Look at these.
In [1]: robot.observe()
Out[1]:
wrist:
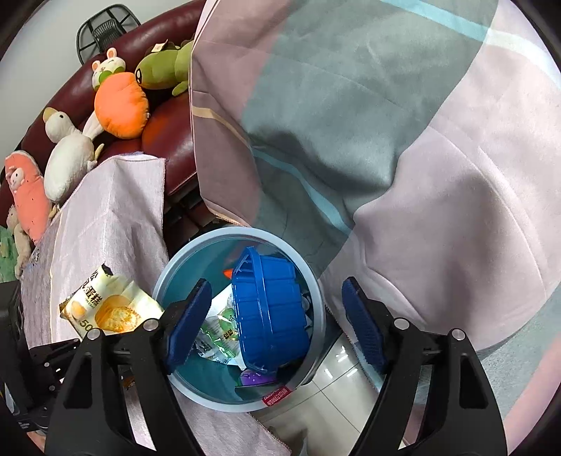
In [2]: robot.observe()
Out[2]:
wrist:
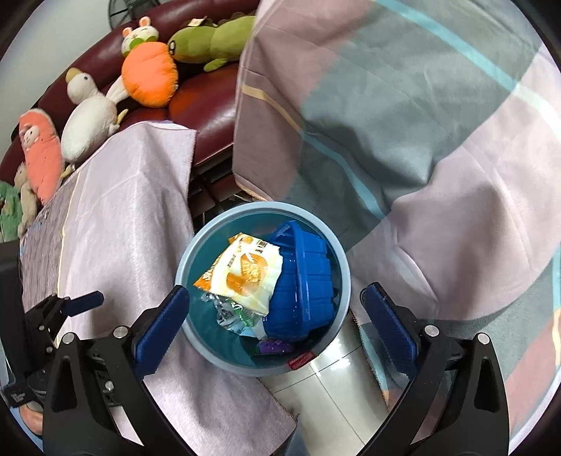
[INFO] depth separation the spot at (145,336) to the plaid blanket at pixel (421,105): 6.9 centimeters
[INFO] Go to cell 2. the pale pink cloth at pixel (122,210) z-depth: 28.0 centimeters
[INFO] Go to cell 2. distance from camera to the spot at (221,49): 55.5 centimeters
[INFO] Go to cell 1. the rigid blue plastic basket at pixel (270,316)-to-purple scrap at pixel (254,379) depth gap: 3.4 centimeters
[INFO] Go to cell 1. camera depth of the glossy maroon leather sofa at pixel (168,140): 51.5 centimeters
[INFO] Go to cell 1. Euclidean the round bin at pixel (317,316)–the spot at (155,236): 34.2 centimeters
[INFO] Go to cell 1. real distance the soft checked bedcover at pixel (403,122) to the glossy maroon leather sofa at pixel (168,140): 58.6 centimeters
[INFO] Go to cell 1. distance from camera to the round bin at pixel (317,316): 20.2 centimeters
